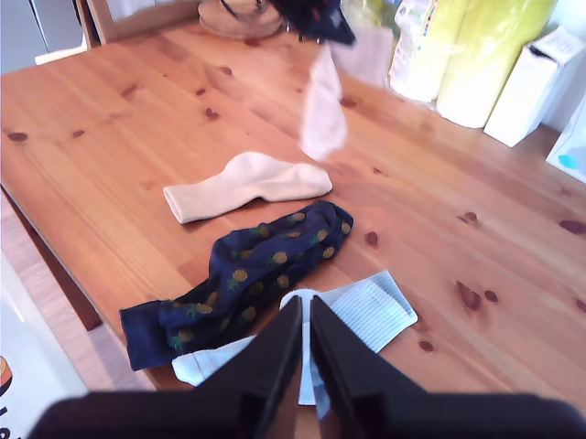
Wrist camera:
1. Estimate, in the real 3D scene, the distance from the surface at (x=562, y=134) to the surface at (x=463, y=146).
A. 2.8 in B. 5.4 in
B
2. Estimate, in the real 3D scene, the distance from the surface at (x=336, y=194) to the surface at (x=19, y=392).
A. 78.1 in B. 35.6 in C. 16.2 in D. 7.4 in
C
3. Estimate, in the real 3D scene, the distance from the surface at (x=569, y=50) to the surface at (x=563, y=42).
0.7 in.
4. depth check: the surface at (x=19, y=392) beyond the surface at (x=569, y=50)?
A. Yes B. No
B
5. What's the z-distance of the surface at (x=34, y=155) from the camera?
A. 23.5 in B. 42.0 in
A
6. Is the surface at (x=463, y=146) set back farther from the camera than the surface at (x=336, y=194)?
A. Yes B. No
A
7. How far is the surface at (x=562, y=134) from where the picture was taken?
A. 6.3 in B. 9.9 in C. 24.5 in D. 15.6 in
C
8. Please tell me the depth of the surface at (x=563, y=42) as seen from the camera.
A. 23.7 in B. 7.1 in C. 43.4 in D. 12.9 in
A
